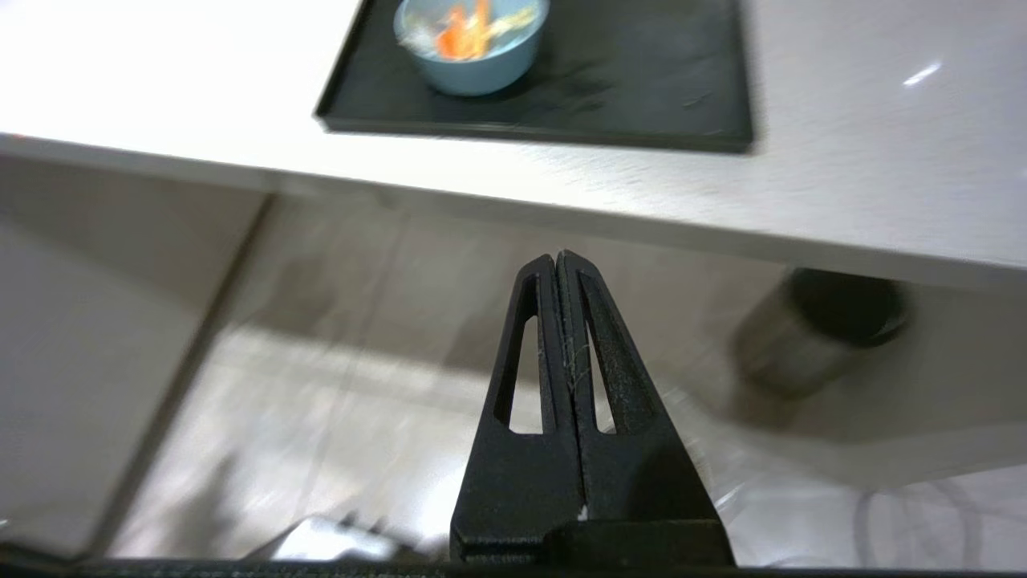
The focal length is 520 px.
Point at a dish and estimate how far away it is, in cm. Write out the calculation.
Location: (481, 76)
Edges: (403, 48), (537, 48)
Size in the image = 537 - 403 = 134 px
Physical size ≈ 11.2 cm
Distance from the camera = focal length · physical size / size in the image = 520 · 11.2 / 134 = 43.5 cm
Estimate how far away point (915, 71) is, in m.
0.435
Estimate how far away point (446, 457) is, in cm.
114.6
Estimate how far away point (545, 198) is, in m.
0.403
